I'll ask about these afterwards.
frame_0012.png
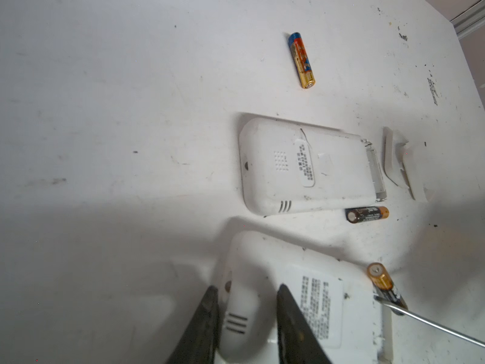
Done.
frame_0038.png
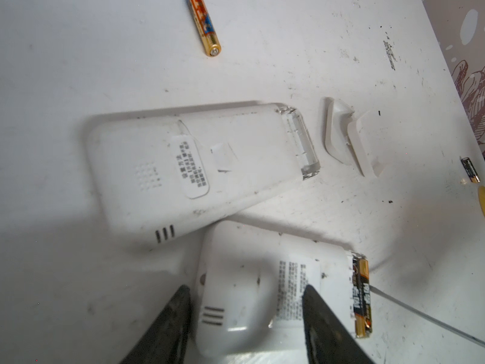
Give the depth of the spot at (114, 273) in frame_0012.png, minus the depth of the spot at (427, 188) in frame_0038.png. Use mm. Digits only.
-170
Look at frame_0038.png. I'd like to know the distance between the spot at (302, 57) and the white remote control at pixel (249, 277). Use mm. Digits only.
181
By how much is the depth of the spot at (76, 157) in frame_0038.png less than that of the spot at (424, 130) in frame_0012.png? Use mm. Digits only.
178
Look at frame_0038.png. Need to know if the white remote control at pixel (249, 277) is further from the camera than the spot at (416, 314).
No.
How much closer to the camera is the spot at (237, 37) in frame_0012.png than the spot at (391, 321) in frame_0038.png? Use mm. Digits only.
26
